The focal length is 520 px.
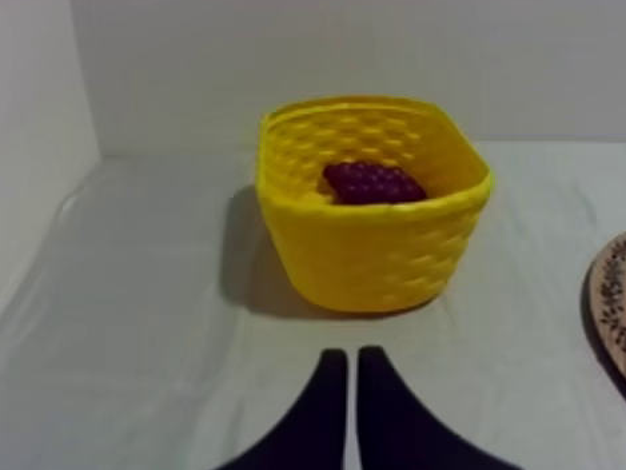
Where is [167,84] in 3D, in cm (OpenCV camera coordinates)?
(-20.1, -20.6, 67.1)

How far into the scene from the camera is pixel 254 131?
702 mm

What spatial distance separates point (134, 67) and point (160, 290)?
0.349 meters

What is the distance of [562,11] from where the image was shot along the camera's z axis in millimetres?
580

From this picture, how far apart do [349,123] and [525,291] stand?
0.261m

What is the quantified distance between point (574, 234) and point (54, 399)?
522 mm

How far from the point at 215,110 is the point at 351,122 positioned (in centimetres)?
22.5

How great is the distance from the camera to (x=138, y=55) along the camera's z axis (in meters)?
0.649

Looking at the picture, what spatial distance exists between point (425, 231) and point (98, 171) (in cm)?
53.8

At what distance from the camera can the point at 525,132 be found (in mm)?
675

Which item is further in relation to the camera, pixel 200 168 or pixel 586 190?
pixel 200 168

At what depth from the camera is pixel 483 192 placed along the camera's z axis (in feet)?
1.193

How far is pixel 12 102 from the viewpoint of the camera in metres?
0.500

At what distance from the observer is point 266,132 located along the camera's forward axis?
19.46 inches

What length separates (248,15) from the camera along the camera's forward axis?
616 mm

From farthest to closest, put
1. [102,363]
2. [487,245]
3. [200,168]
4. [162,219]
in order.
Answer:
[200,168], [162,219], [487,245], [102,363]

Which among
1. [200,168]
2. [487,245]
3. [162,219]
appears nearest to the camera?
[487,245]

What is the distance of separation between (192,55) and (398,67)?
272 mm

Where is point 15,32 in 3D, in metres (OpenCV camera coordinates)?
(-0.345, -0.231, 0.489)

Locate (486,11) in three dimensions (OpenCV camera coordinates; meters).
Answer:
(0.220, -0.289, 0.594)

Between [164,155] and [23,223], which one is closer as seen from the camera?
[23,223]

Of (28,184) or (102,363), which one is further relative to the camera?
(28,184)

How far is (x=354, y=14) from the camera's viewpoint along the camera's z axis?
0.610 meters
